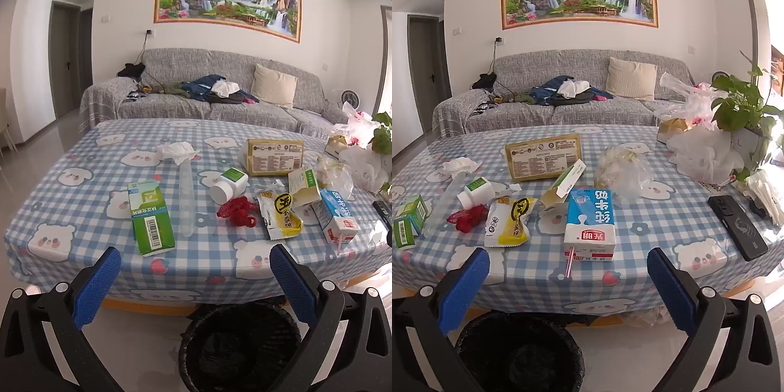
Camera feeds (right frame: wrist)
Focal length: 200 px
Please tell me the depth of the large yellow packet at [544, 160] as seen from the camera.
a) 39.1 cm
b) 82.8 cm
a)
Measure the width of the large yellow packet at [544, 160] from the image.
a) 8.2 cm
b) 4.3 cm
a)
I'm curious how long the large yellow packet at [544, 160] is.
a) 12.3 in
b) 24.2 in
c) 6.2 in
c)
